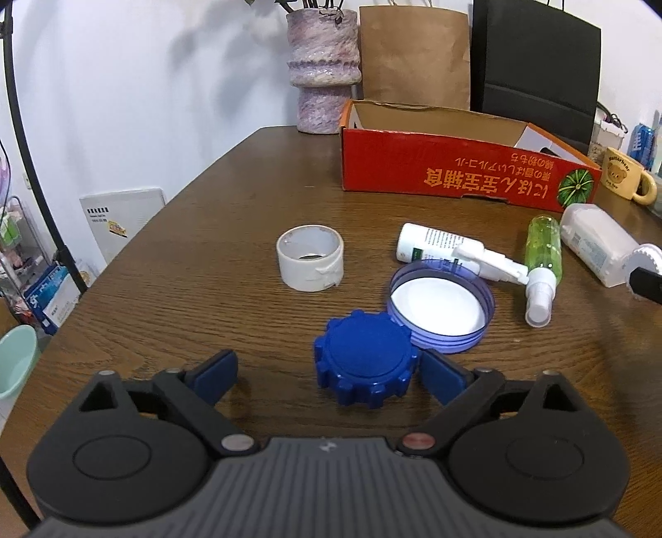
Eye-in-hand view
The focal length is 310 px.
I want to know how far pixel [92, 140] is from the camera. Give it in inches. Around 26.7 in.
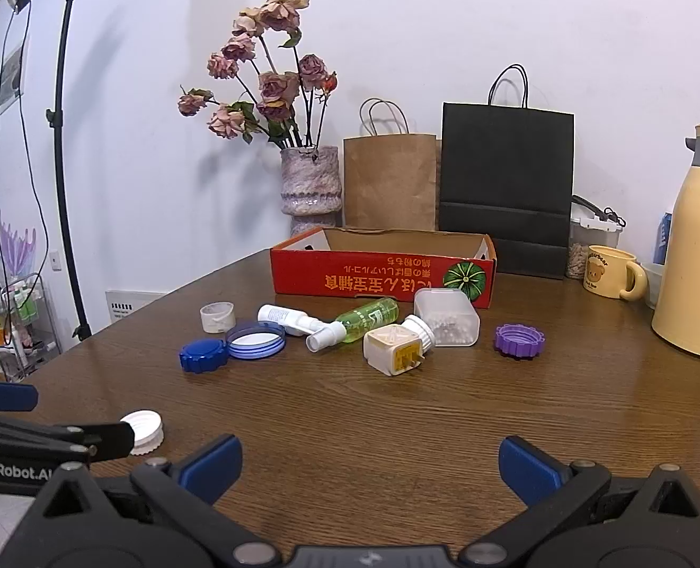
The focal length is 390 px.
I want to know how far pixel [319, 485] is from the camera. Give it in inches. Around 9.0 in.
